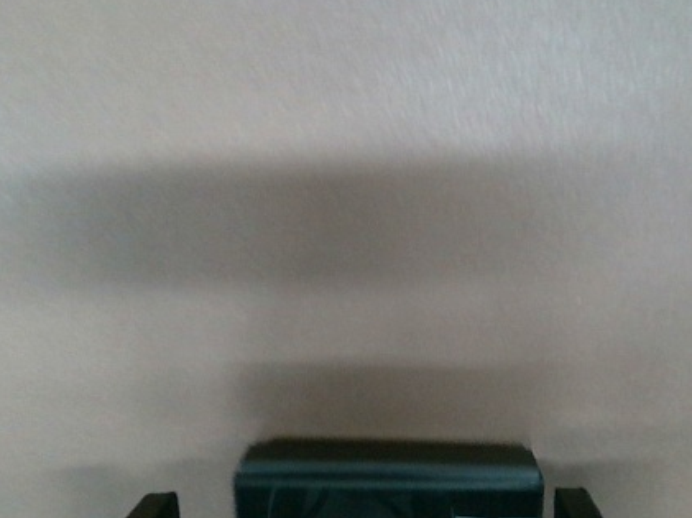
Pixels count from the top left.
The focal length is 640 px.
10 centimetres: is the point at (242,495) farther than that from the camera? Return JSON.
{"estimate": true}
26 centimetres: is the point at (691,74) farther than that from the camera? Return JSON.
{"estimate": false}
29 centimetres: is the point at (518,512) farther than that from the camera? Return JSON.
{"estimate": false}
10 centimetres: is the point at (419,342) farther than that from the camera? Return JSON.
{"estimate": true}
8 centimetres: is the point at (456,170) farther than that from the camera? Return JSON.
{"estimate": true}
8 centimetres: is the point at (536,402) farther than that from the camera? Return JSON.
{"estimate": true}
